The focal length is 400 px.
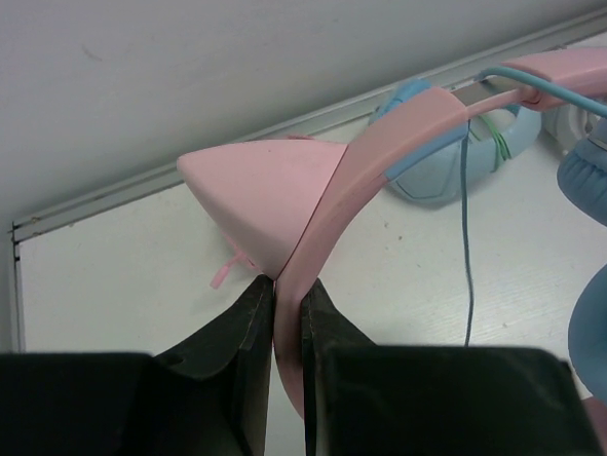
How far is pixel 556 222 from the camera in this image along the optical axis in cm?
54.2

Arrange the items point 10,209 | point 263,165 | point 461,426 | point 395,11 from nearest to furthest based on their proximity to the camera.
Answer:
point 461,426
point 263,165
point 395,11
point 10,209

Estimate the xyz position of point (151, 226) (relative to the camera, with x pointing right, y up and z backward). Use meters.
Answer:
(-0.235, 0.002, -0.618)

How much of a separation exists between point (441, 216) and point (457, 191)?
0.050 meters

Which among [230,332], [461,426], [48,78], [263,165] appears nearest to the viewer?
[461,426]

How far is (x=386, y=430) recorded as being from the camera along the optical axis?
3.0 centimetres

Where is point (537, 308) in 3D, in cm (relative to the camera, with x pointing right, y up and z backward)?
(29.8, -10.3, -50.4)

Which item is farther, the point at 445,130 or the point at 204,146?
the point at 204,146

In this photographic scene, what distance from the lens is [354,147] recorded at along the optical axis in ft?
0.372

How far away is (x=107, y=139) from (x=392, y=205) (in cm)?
44.2

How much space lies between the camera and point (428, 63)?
26.84 inches

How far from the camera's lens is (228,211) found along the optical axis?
121 mm

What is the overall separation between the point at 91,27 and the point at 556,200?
632mm

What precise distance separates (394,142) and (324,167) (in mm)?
22

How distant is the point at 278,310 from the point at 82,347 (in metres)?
0.553

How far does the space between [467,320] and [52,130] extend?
62.7cm

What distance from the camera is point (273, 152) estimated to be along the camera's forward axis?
0.121 metres

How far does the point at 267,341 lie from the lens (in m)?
0.122

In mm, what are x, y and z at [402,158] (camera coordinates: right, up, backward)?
(25, 18, -103)

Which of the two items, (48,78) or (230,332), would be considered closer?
(230,332)

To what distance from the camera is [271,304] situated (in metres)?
0.129

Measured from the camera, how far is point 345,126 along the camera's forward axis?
0.650m

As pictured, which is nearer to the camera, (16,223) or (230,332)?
(230,332)
